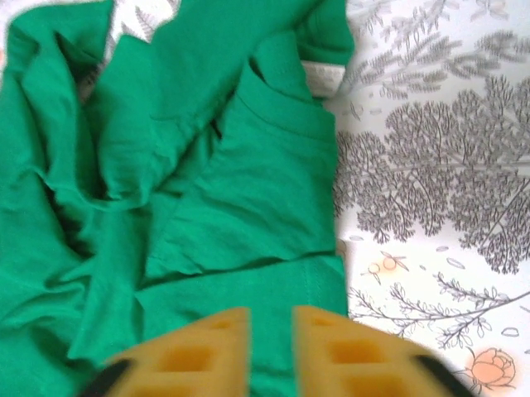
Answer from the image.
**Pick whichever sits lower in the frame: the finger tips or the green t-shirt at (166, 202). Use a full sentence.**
The finger tips are lower in the frame.

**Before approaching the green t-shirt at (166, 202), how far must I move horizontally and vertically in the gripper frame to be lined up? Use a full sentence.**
In gripper coordinates, pointing the fingers straight at the green t-shirt at (166, 202) calls for a shift of 0.07 m to the left and 0.03 m down.

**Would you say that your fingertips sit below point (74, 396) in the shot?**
No.

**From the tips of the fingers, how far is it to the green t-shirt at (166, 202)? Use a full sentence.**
The Euclidean distance from the gripper fingertips to the green t-shirt at (166, 202) is 0.17 m.

